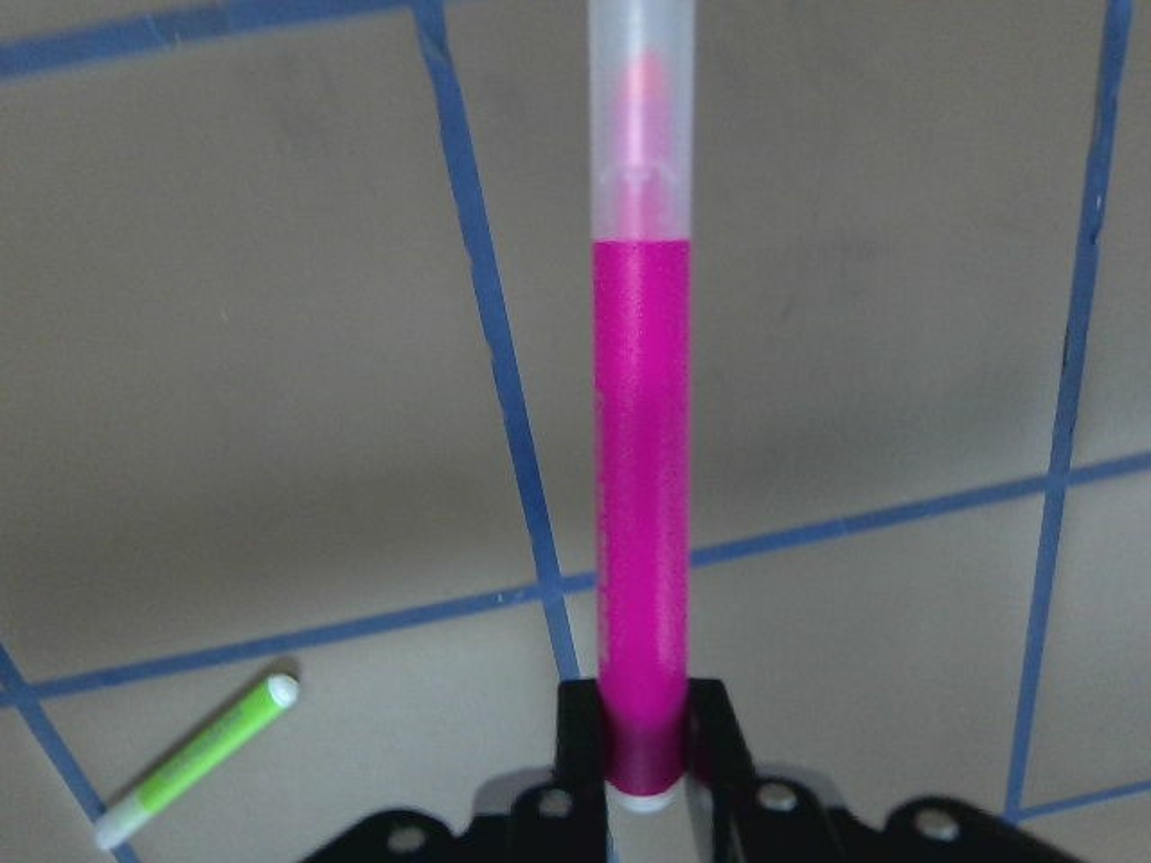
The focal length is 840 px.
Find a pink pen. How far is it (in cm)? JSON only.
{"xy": [641, 36], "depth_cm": 12.0}
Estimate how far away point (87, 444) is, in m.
0.320
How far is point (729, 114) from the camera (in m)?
0.293
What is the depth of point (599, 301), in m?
0.129
